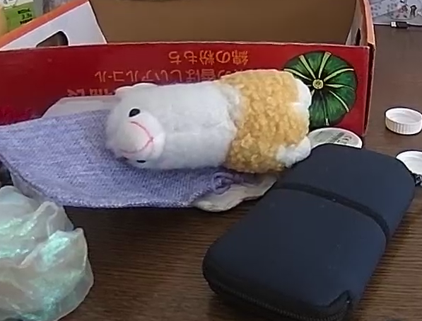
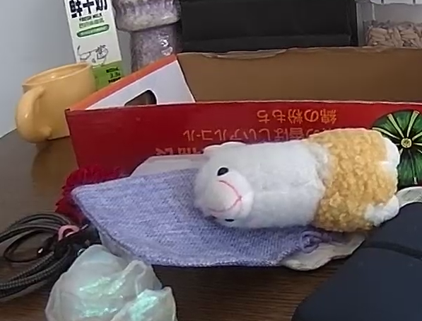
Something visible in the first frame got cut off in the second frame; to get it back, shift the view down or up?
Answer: down
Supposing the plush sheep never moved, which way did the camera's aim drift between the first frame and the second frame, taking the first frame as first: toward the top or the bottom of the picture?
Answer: the top
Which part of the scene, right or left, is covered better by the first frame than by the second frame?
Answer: right
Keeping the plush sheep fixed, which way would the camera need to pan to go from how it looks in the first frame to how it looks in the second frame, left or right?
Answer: left
